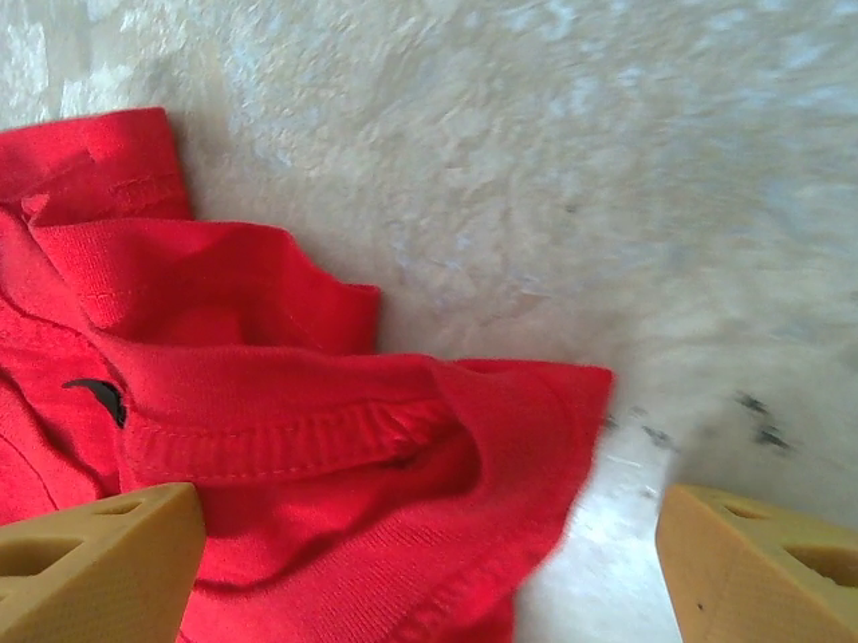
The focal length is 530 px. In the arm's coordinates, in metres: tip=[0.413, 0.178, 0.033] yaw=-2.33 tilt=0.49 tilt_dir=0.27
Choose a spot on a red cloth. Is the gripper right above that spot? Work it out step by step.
Red cloth: pixel (385, 492)
Where the gripper would land: (429, 508)
Offset right in the image: about -0.008 m
Offset up in the image: about 0.004 m
Image right, in the arm's axes = (cos(yaw), sin(yaw)) = (cos(-2.33), sin(-2.33)) = (-0.688, -0.725)
Image up, in the arm's axes = (-sin(yaw), cos(yaw)) = (0.725, -0.688)
Move = offset right * image right + offset up * image up = -0.008 * (-0.688, -0.725) + 0.004 * (0.725, -0.688) = (0.008, 0.003) m
Target = tip + move = (0.413, 0.178) + (0.008, 0.003) = (0.421, 0.181) m
Length of the move = sqrt(0.008^2 + 0.003^2) = 0.009 m
Lined up (within 0.02 m)? 0.009 < 0.02, so yes
